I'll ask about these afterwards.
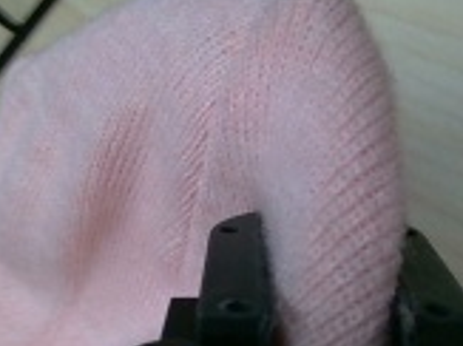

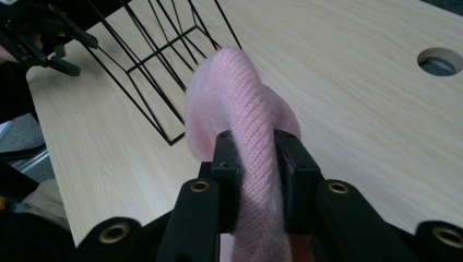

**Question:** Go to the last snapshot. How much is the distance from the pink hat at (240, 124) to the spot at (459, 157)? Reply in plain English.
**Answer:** Around 0.296 m, point to point.

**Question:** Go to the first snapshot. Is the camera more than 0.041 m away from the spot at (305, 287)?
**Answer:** Yes

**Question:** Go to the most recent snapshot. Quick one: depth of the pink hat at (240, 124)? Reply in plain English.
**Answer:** Estimated at 0.085 m.

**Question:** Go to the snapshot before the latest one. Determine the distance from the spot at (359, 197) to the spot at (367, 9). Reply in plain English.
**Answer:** approx 0.129 m

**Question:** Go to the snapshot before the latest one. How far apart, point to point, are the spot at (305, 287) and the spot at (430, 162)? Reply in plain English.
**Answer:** approx 0.104 m

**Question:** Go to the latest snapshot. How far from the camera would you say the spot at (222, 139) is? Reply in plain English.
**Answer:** It's roughly 0.095 m from the lens.

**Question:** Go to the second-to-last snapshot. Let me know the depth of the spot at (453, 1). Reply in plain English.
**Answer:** I'd say 0.188 m.

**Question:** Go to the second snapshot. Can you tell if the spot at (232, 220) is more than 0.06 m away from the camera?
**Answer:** Yes

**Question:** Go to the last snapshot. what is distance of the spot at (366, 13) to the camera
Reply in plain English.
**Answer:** Close to 0.374 m.

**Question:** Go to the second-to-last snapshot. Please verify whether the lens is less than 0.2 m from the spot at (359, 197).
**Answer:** Yes

